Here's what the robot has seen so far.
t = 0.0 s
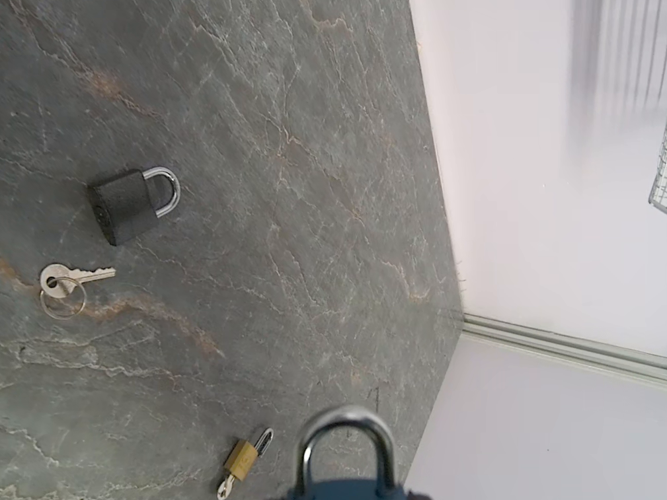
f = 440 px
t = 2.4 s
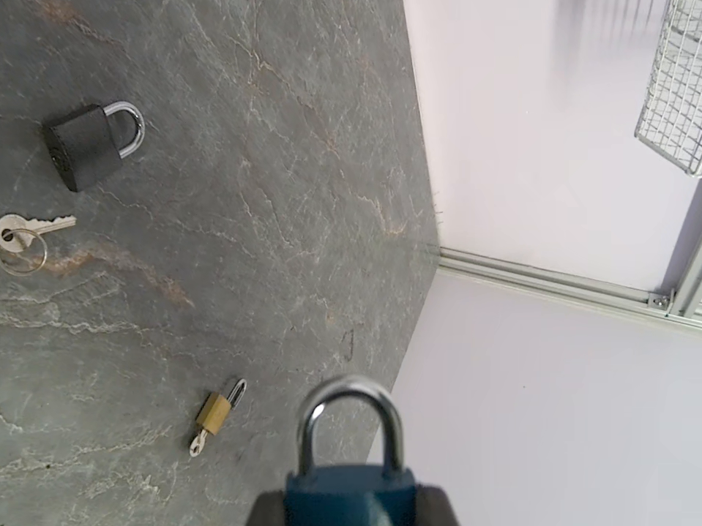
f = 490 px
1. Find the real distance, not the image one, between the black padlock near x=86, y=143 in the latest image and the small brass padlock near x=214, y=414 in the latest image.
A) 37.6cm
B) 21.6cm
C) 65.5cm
B)
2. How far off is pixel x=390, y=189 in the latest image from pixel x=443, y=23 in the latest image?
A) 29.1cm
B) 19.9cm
B)
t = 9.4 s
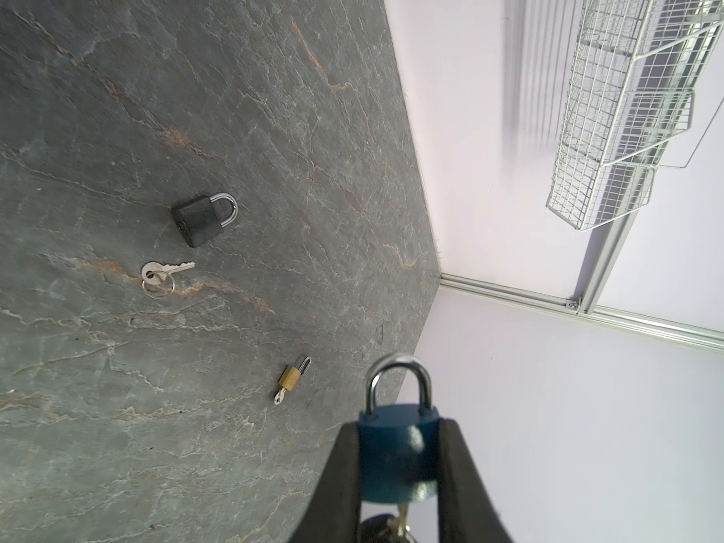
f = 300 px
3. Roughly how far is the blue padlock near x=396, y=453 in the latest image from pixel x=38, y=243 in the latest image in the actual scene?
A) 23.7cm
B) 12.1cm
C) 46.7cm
A)
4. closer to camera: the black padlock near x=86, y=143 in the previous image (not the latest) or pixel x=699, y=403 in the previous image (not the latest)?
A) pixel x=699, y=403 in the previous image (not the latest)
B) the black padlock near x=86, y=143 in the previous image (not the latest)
B)
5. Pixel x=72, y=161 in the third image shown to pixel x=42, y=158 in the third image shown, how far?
1.2cm.
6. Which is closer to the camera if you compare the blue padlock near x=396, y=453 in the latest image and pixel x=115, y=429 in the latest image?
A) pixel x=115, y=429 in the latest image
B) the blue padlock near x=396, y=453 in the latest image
B)
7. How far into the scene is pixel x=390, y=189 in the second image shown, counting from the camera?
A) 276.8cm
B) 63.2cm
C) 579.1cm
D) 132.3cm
B)
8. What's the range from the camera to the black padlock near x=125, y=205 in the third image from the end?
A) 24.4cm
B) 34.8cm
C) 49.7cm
A)
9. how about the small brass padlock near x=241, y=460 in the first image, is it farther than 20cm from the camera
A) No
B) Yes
B)
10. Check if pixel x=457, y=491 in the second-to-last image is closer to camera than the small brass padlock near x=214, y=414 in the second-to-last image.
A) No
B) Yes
A)
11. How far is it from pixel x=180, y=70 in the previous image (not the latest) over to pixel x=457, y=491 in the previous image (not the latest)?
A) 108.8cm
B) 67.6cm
B)
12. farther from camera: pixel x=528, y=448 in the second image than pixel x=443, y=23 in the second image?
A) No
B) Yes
B)
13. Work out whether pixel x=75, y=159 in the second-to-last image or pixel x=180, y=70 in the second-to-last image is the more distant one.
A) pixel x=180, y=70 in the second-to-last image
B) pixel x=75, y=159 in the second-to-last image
A)
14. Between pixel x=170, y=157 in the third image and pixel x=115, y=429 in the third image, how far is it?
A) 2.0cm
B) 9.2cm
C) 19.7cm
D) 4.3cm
C)
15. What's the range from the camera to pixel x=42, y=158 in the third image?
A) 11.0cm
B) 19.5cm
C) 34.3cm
B)
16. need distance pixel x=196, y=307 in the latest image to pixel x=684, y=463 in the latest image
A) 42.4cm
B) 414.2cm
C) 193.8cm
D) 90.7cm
D)
